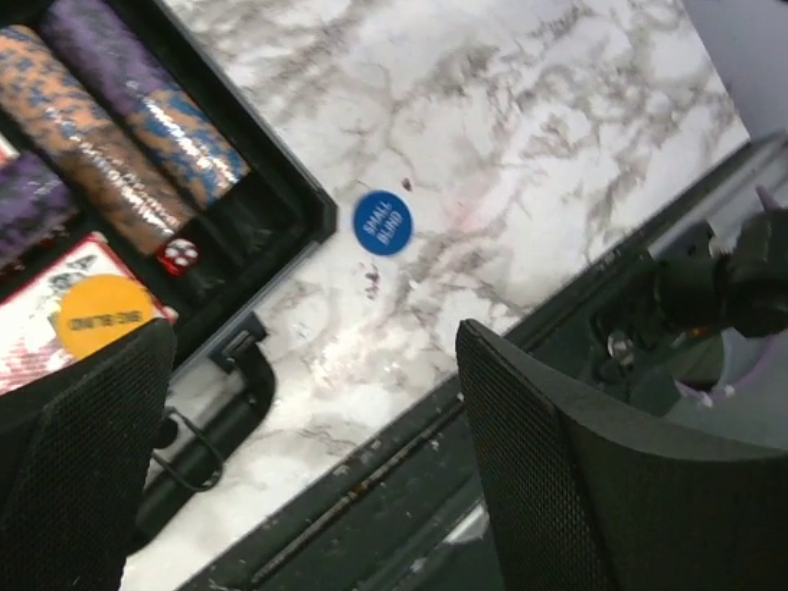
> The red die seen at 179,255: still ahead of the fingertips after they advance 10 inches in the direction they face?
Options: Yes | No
No
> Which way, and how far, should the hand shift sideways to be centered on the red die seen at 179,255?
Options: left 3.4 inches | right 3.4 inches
left 3.4 inches
